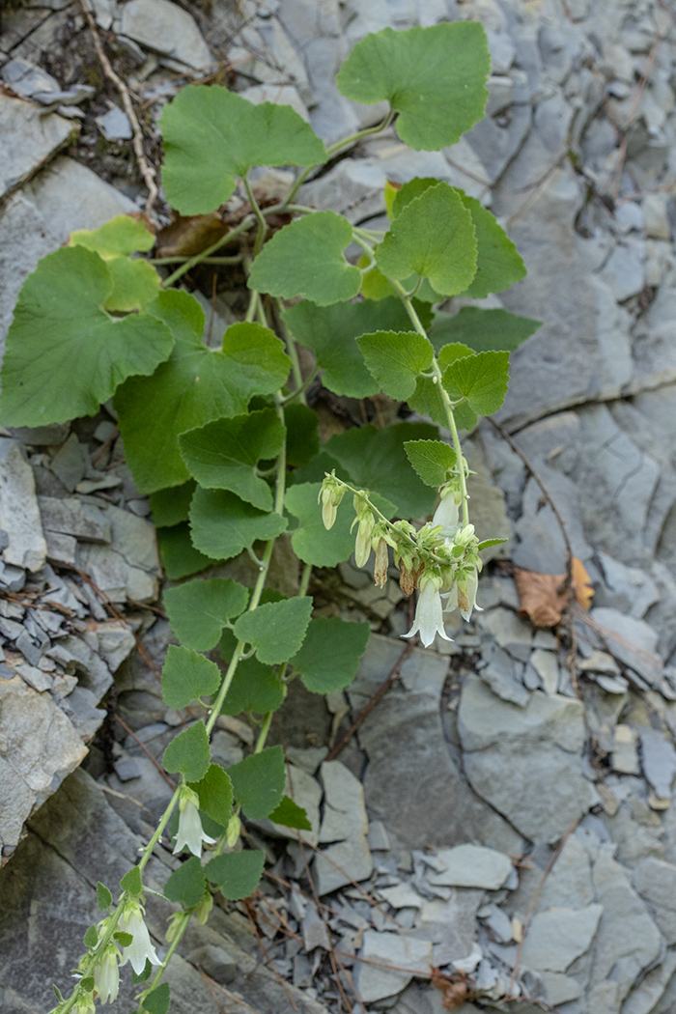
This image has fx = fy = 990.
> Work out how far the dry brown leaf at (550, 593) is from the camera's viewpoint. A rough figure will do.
73 centimeters
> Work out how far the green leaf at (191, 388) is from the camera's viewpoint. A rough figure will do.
59 centimeters
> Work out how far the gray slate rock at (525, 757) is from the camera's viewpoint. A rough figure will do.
68 centimeters
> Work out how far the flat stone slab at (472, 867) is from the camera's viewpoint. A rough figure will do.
65 centimeters
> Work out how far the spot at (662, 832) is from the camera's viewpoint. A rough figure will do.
70 centimeters
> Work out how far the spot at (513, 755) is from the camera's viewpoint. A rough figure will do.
68 centimeters
